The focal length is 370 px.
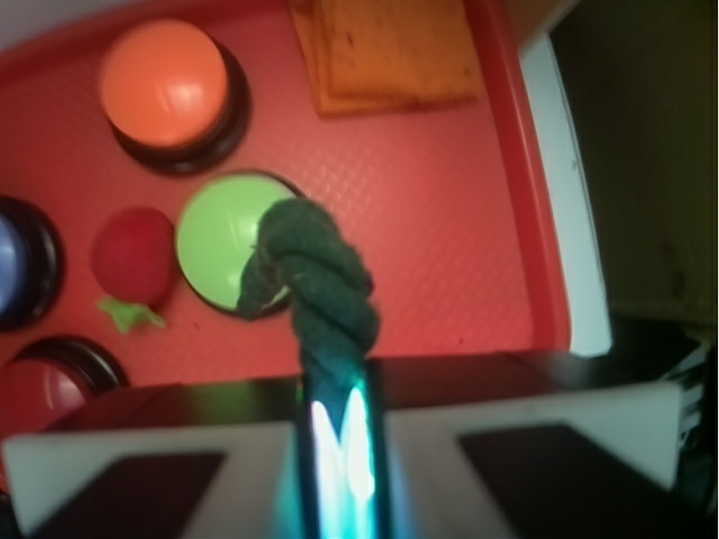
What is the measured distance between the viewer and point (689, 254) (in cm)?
23.0

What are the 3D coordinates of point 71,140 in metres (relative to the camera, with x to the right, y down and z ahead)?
(-0.172, -0.085, 0.223)

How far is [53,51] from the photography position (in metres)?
0.21

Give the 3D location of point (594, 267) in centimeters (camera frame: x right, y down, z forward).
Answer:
(17.1, -0.5, 24.2)

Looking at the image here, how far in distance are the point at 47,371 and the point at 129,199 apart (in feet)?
0.36

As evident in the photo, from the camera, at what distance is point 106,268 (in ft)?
0.61

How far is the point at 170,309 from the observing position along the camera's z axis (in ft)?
0.74

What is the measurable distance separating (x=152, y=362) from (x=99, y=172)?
12.4cm

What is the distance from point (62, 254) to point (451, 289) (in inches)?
9.65

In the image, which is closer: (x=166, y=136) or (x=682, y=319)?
(x=166, y=136)

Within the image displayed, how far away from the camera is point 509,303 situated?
0.24 meters

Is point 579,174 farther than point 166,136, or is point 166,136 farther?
point 579,174

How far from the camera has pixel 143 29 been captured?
191 millimetres

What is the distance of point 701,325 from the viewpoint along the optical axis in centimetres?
23.7

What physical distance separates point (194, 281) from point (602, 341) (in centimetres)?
26.4

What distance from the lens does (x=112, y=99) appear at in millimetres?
188

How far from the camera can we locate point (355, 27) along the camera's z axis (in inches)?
7.97

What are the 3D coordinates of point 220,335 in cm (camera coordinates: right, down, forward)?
(-7.5, 3.8, 22.9)

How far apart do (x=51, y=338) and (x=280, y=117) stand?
0.647 ft

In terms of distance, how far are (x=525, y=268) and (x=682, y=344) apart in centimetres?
14.0

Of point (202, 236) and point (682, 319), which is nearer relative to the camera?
point (202, 236)
